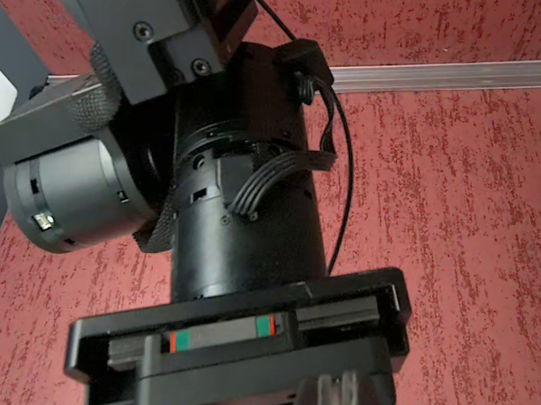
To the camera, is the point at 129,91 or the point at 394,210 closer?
the point at 129,91

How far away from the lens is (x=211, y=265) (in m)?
0.167

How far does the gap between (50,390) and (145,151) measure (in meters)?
0.620

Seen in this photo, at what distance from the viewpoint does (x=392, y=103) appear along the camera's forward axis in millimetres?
850

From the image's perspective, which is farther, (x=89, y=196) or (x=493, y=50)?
(x=493, y=50)

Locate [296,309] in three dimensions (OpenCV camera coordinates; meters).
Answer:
(0.009, 0.029, 0.152)

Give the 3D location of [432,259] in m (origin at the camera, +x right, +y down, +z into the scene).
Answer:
(0.245, 0.077, 0.722)

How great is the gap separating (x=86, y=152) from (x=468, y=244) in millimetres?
635

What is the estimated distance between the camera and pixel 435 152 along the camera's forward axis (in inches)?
31.28

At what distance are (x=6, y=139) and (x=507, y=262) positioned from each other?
0.672 meters

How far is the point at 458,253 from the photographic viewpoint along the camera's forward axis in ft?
2.355

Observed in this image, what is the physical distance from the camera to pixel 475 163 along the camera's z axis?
0.774m

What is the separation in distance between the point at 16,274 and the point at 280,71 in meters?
0.739

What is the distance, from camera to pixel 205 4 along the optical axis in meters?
0.163

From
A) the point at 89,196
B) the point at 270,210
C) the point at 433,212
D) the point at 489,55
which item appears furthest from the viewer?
the point at 489,55

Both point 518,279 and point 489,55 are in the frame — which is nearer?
point 518,279

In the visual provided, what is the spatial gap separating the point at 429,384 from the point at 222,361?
1.918 ft

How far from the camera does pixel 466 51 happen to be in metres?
0.798

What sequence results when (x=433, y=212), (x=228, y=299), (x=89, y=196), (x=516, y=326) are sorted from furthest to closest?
(x=433, y=212), (x=516, y=326), (x=89, y=196), (x=228, y=299)

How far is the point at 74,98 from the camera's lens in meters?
0.207

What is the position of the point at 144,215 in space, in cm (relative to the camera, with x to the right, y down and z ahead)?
(-5.2, 0.3, 22.2)

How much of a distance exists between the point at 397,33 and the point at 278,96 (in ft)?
2.165

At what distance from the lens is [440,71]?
827mm
